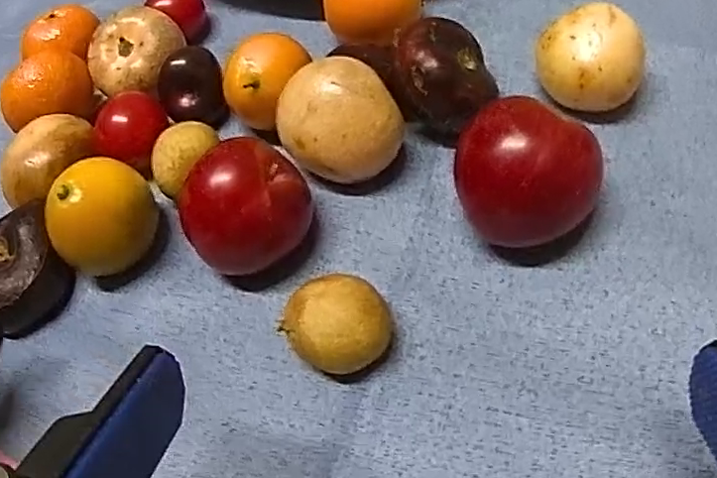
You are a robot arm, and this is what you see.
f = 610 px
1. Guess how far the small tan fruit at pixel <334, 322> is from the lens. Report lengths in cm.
14.1 cm
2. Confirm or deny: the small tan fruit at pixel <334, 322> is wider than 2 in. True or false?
False
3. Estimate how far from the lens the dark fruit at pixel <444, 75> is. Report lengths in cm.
18.9 cm
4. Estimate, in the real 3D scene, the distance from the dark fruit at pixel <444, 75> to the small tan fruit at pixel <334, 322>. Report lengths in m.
0.086 m
